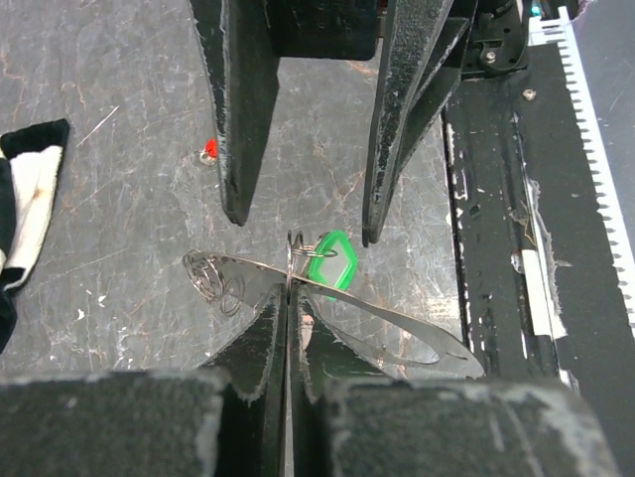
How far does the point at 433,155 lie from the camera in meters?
0.41

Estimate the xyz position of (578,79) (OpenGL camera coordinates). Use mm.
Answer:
(246, 150, -415)

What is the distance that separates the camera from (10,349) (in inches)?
15.76

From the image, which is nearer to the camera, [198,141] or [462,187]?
[462,187]

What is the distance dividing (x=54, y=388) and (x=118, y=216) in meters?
0.45

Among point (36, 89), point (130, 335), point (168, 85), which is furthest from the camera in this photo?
point (36, 89)

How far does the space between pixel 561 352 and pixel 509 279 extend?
64mm

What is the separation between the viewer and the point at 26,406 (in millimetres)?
31

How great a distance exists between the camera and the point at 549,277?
348 mm

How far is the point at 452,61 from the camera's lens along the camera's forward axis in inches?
6.25

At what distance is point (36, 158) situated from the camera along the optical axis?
1.555 ft

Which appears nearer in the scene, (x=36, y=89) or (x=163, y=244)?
(x=163, y=244)

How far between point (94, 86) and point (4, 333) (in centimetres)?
31.0

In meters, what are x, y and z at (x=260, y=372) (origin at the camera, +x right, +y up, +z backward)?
(-0.010, -0.024, -0.077)

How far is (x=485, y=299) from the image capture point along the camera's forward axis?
352mm

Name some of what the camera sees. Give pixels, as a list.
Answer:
- keyring (383, 311)

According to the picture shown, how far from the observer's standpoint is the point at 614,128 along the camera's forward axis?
389 mm

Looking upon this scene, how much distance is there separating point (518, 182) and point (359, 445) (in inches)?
15.70
